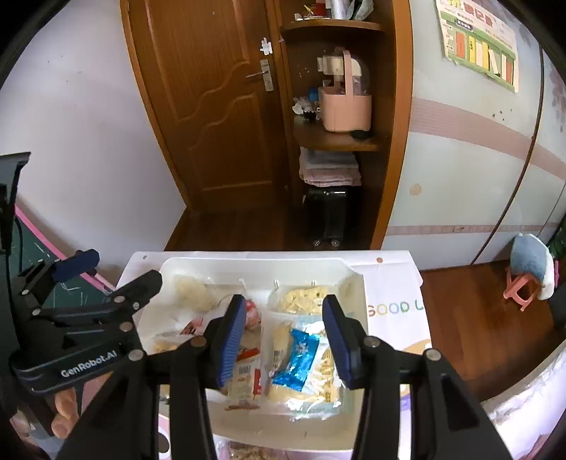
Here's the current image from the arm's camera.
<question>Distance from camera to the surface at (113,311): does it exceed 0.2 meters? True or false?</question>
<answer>false</answer>
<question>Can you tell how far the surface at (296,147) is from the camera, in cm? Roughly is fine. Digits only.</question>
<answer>121</answer>
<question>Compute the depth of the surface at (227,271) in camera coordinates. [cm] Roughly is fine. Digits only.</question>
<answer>33</answer>
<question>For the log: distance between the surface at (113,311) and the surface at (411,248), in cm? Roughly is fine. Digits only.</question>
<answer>110</answer>
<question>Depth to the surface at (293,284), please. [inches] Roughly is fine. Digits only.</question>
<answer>13</answer>
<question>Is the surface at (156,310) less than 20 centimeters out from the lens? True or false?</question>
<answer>false</answer>
